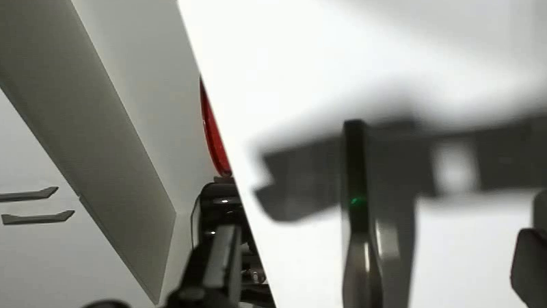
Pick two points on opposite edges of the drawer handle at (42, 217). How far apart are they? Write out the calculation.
Physical size ~ 15.5 cm
Edges: (2, 220), (72, 215)
Size in pixels = sqrt((72 - 2)**2 + (220 - 215)**2) = 70 px
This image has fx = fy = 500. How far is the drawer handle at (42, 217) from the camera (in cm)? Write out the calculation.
Distance from the camera = focal length * physical size / size in pixels = 500 * 15.5 / 70 = 110.7 cm
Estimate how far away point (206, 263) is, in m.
0.13
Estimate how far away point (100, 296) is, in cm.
139.1
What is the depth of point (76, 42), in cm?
101.4
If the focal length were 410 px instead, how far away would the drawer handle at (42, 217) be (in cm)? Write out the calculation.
Distance from the camera = focal length * physical size / size in pixels = 410 * 15.5 / 70 = 90.8 cm
